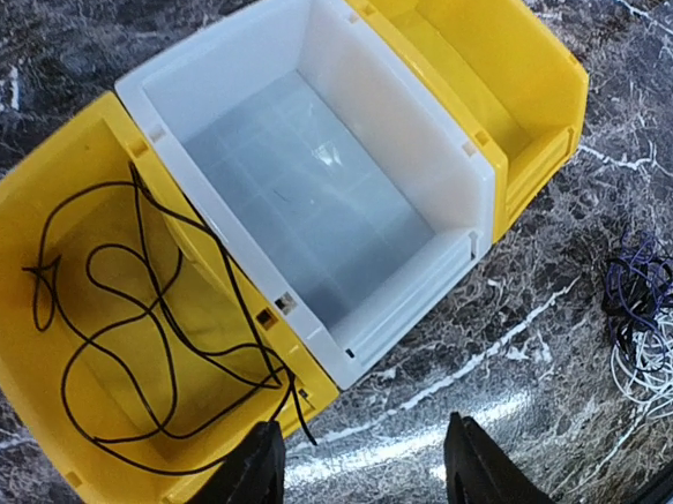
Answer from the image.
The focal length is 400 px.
In the pointing direction, the distance still to close between the jaws and the white bin seen at (x=344, y=189) is 17.0 cm.
The end effector points straight at the yellow plastic bin seen at (x=506, y=77) after shifting 10.8 cm to the right and 8.2 cm up.
Moving straight along its axis, the tool tip reaches the level of the yellow plastic bin seen at (x=506, y=77) after 22.8 cm.
Measured from the fingertips, the back yellow bin seen at (x=90, y=152) is 16.7 cm away.
In end-effector coordinates, the vertical delta from the gripper's pointing axis to the white bin seen at (x=344, y=189) is 1.0 cm up.
The left/right displacement of the white bin seen at (x=344, y=189) relative to the tool tip is 1.1 cm to the left.
